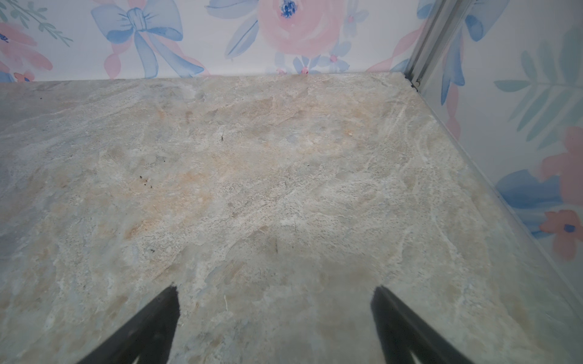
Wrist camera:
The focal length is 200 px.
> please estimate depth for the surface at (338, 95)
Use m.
0.332 meters.
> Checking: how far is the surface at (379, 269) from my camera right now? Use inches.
7.1 inches.
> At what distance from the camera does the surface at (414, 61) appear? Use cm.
38.2 centimeters.
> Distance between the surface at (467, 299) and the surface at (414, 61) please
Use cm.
38.3 centimeters.
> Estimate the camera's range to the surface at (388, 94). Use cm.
33.1 centimeters.
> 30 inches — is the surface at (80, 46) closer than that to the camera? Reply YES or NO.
YES.
